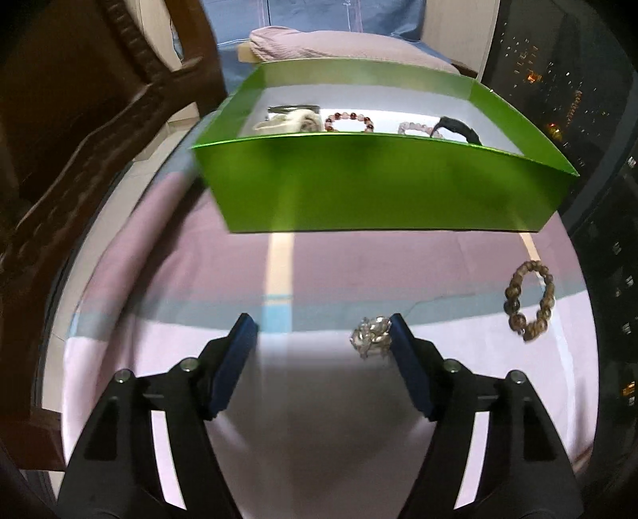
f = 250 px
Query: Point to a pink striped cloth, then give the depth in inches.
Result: (x=319, y=399), 3.8 inches
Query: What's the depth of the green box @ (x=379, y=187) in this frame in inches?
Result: Approx. 4.8 inches.
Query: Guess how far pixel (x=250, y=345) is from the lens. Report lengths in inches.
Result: Approx. 4.1 inches.
